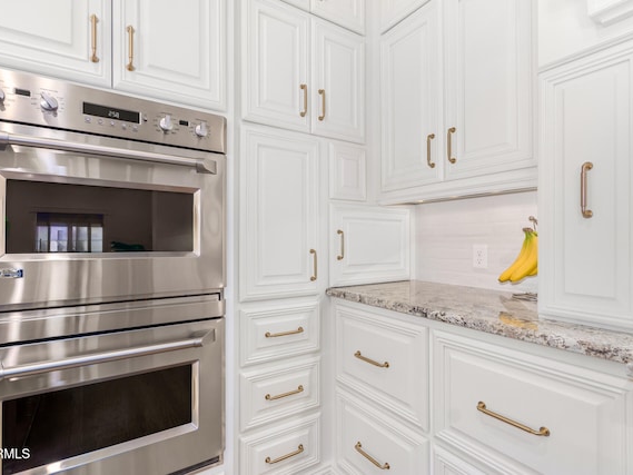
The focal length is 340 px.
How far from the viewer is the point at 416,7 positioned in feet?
5.12

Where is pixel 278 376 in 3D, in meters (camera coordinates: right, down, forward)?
(-0.17, 0.60, 1.46)

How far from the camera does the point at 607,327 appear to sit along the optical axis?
2.83 feet

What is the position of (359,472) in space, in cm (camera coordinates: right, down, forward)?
(18, 100, 145)

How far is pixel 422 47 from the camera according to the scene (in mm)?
1541

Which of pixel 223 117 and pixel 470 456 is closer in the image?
pixel 470 456

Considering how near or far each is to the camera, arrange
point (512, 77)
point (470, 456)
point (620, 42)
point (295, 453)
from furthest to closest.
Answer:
point (295, 453), point (512, 77), point (470, 456), point (620, 42)

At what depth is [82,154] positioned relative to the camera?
1.02m

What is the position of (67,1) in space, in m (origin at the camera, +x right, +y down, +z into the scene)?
(-0.78, -0.73, 1.03)

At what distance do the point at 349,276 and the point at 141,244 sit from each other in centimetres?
95

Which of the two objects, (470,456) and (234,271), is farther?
(234,271)

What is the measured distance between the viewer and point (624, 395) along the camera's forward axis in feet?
2.38

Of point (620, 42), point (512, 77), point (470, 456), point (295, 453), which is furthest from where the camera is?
point (295, 453)

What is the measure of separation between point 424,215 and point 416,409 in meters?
1.06

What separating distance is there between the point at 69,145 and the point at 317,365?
1285 millimetres

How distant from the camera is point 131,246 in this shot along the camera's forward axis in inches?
44.6

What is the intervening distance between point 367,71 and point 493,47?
660 millimetres

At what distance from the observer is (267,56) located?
4.71 ft

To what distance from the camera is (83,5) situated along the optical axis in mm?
1052

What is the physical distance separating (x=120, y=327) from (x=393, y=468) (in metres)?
1.11

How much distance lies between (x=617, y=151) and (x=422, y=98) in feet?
2.82

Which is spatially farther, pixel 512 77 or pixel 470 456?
pixel 512 77

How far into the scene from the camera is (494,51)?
1.28 metres
